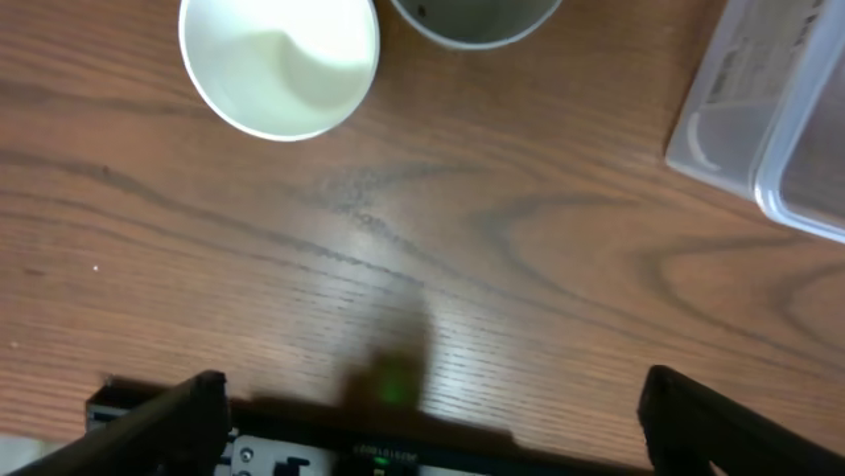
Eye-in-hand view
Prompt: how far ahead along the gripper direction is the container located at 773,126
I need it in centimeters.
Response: about 10.1 centimeters

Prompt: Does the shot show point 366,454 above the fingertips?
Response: no

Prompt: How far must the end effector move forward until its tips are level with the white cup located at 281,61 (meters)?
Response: about 0.184 meters

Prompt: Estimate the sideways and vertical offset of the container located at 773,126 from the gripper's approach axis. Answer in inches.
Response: right: 5.5 inches, then up: 1.5 inches

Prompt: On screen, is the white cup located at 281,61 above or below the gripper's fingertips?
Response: above

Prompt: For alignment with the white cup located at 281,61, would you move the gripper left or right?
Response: left

